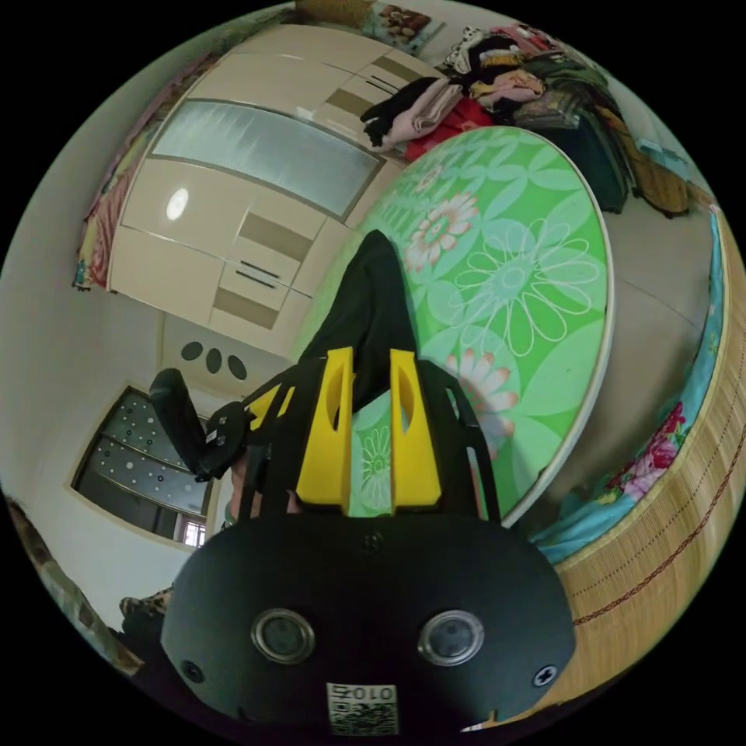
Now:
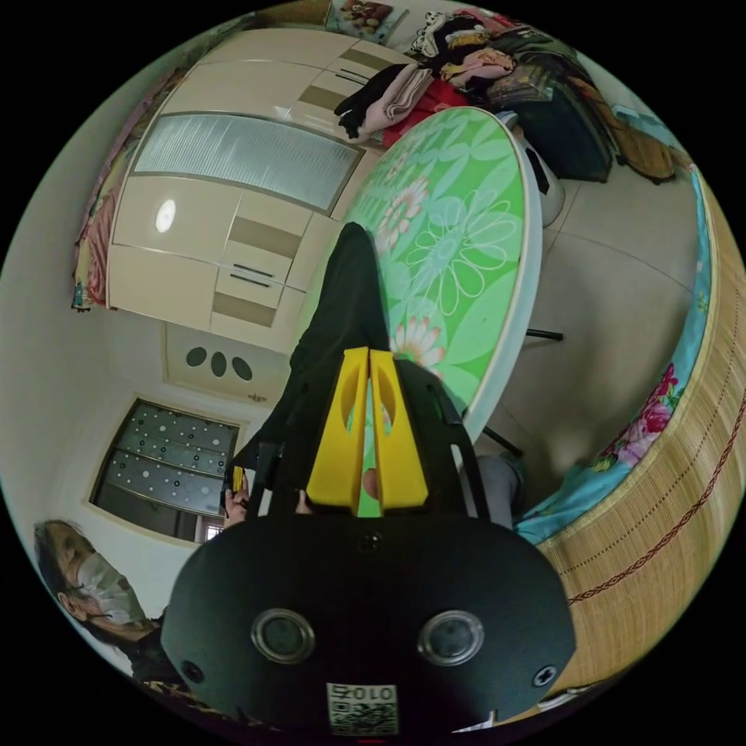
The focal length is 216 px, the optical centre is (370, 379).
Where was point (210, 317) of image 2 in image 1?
[210, 312]
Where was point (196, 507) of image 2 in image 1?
[178, 504]
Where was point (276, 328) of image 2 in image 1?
[276, 330]
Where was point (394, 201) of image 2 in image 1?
[430, 214]
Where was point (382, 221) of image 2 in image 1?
[415, 234]
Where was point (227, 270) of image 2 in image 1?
[233, 266]
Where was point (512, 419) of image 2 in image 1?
hidden
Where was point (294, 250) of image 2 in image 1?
[304, 253]
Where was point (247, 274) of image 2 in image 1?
[253, 273]
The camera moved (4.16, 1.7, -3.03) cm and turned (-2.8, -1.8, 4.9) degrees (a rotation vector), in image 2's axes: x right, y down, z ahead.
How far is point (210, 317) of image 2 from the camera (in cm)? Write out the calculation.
Same point in image 1: (210, 312)
Lens distortion: too large to triangulate
Depth by eye ≈ 129.7 cm
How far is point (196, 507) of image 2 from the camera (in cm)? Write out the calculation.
Same point in image 1: (178, 504)
Lens distortion: too large to triangulate
Depth by eye ≈ 162.9 cm
